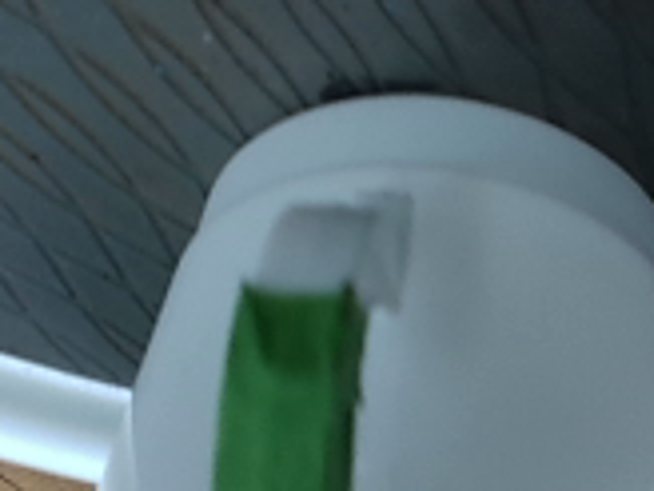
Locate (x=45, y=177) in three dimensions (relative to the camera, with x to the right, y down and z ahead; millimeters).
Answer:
(-37, -9, 166)

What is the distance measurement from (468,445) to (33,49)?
0.072 m

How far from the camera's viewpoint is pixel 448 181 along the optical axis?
13.3 centimetres

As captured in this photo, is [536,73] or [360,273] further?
[536,73]

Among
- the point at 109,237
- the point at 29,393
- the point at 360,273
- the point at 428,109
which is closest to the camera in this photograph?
the point at 360,273

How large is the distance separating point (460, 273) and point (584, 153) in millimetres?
27

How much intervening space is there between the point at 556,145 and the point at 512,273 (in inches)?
0.84

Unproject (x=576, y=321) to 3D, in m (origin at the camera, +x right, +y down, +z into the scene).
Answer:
(0.026, 0.008, 0.126)

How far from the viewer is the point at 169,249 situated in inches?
6.85

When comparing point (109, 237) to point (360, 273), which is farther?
point (109, 237)

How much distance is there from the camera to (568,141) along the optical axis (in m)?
0.142

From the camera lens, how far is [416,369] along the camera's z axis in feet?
0.384

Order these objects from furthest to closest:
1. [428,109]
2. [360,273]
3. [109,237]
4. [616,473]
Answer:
[109,237] > [428,109] > [616,473] > [360,273]

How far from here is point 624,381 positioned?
12.6 centimetres

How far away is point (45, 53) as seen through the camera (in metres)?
0.148

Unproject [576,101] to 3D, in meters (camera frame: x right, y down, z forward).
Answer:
(0.028, -0.016, 0.138)

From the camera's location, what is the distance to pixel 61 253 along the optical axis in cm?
17.9

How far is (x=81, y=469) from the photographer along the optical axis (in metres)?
0.204

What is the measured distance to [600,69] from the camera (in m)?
0.134

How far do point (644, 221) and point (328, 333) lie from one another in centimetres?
7.4

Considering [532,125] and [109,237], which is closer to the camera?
[532,125]

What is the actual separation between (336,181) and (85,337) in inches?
2.90

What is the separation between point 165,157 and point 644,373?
67mm
